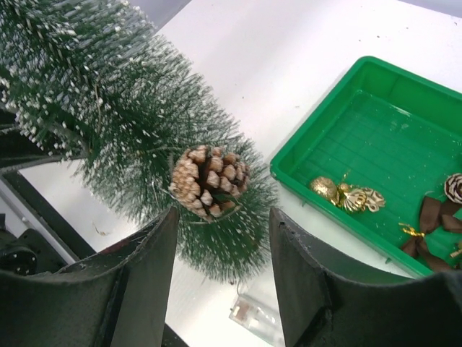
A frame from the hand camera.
With respect to the fingertips, the brown pine cone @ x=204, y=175 shows up on the left side of the frame.
Given the tray @ x=385, y=129 and the tree, the object more distant from the gripper's fingertips is the tray.
Vertical direction in the photo, the tree to the brown pine cone: down.
the depth move for the tray @ x=385, y=129 to reach the brown pine cone, relative to the camera, is closer
